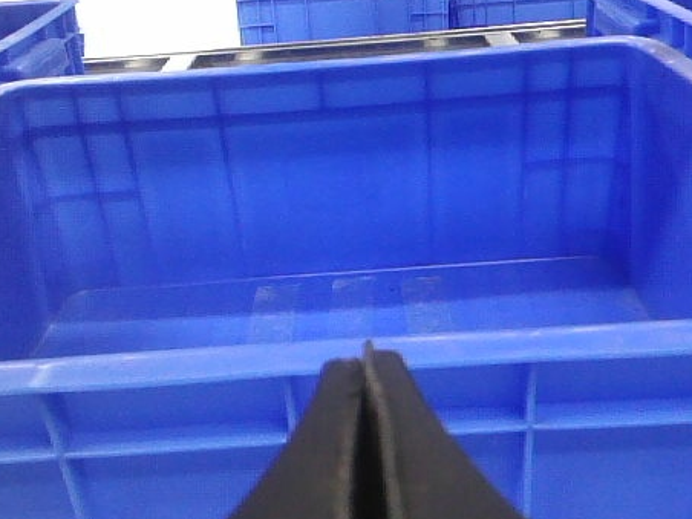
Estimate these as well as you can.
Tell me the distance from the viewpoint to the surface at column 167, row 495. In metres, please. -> 0.24 metres
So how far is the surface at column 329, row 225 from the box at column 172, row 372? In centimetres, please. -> 33 centimetres
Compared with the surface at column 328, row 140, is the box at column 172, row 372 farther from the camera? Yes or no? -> No
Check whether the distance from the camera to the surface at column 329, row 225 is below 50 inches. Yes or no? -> Yes
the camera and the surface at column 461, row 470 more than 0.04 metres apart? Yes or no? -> Yes
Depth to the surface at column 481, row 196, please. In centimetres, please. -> 53 centimetres
